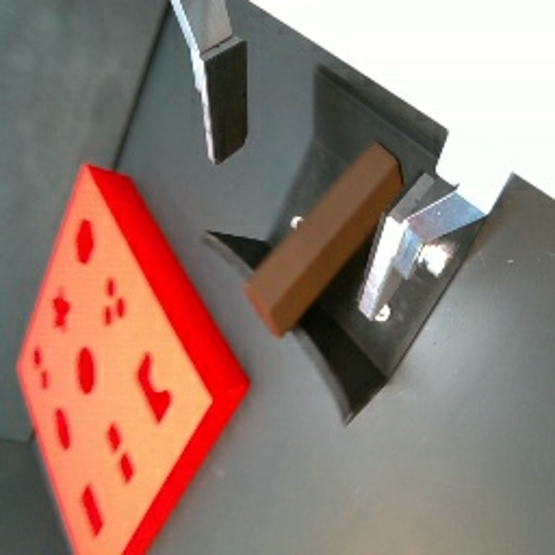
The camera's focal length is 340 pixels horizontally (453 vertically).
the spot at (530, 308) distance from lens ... 7.3 in
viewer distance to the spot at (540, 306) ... 7.2 in
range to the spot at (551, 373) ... 7.1 in
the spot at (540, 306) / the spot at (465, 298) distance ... 1.4 in
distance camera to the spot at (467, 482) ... 7.9 in
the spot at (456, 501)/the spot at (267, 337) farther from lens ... the spot at (267, 337)
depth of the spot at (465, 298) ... 7.9 in
